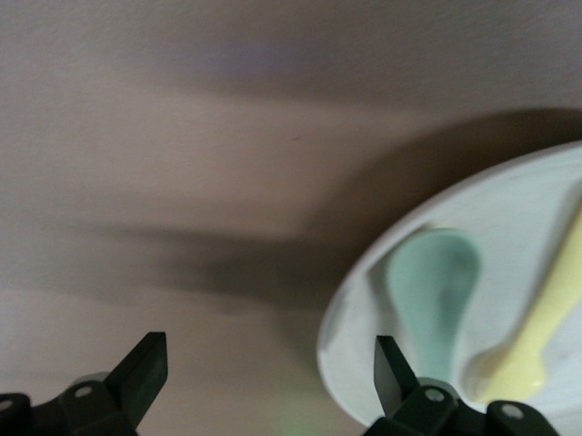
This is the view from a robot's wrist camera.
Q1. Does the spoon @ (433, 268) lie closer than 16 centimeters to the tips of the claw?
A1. Yes

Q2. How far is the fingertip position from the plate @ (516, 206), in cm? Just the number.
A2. 12.2

